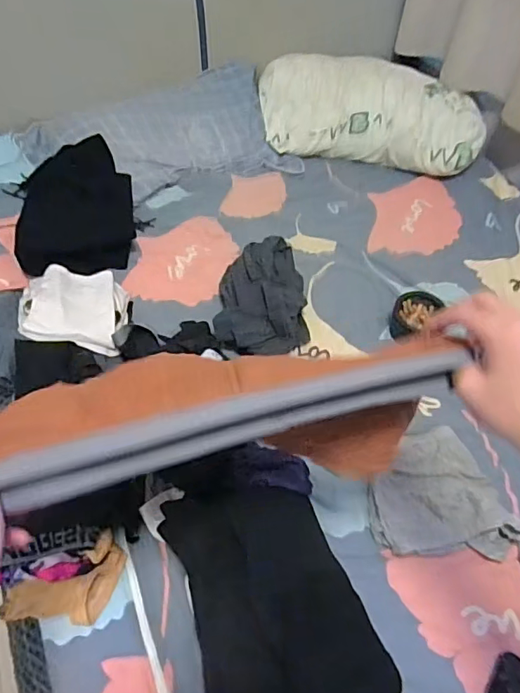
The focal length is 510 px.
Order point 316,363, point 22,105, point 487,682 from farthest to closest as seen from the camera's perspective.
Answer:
point 22,105
point 487,682
point 316,363

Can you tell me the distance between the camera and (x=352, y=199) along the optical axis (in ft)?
3.966

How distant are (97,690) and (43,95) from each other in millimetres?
1178

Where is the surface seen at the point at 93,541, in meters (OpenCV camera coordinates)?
(-0.209, 0.244, 0.639)

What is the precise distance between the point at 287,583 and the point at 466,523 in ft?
0.984

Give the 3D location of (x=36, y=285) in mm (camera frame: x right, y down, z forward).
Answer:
(-390, -106, 889)

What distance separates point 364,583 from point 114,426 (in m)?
0.468

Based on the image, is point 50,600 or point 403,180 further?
point 403,180

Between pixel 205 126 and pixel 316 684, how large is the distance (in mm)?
1169

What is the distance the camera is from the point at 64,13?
111.1 centimetres

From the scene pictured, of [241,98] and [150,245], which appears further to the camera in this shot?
[241,98]

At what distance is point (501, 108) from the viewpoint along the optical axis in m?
1.304

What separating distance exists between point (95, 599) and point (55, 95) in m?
1.089

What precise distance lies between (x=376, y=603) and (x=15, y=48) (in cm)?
128.1

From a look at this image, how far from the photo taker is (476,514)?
2.411 feet

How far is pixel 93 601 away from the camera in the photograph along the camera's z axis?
64.0cm

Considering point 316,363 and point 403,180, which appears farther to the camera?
point 403,180

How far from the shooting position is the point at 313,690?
529 millimetres

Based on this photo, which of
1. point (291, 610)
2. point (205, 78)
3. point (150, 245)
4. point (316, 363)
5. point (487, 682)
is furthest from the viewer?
point (205, 78)

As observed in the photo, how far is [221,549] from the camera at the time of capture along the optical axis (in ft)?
2.009

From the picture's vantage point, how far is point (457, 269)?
1.104 m

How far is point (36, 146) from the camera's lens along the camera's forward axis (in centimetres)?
116.8

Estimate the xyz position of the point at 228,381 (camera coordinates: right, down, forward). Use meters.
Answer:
(-0.027, 0.031, 0.449)
